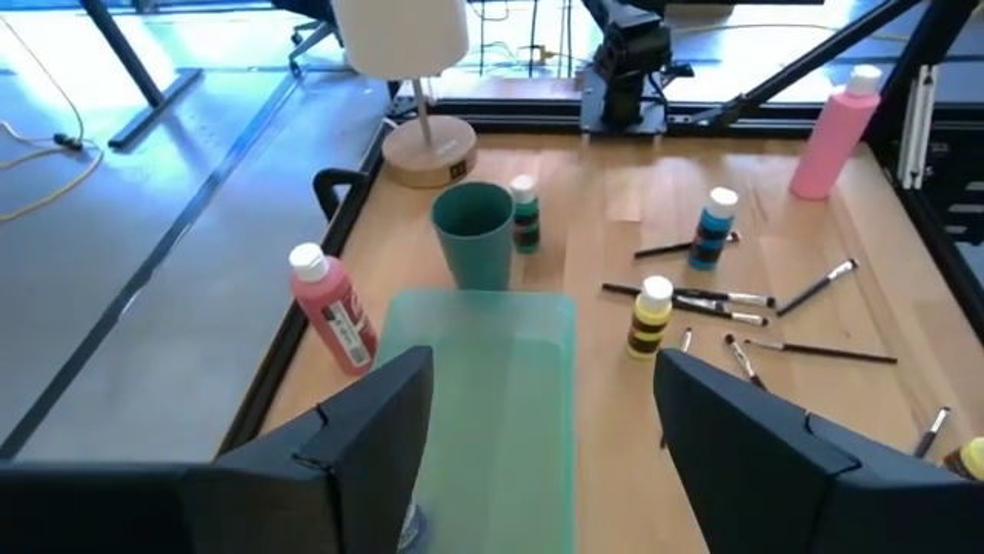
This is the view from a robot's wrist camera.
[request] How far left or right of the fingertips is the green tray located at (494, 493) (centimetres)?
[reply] 1.3 cm left
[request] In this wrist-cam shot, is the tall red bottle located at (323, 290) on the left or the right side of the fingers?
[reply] Left
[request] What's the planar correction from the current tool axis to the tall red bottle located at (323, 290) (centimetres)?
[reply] 16.1 cm left and 9.8 cm down
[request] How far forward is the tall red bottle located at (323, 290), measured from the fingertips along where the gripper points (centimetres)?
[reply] About 30.5 cm
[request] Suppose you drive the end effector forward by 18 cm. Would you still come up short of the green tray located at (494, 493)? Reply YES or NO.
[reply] YES
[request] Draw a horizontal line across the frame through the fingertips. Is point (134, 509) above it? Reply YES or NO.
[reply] NO
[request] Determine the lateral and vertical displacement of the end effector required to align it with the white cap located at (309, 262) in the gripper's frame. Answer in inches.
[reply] 6.6 in left and 2.8 in down
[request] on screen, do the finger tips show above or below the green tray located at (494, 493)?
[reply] Above
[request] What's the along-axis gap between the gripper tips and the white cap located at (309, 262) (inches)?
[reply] About 11.8 in
